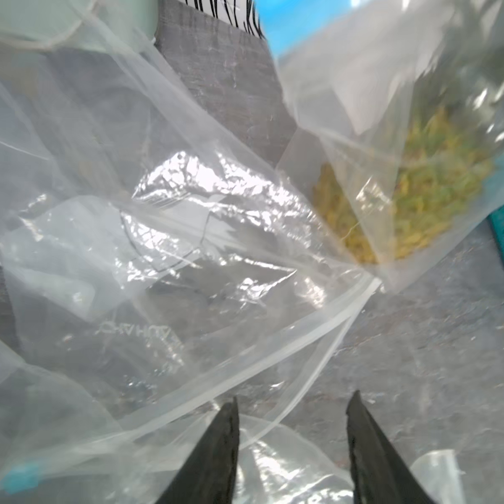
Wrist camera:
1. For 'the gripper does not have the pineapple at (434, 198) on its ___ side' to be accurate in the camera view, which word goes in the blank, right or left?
left
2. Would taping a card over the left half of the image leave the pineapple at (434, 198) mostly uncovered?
yes
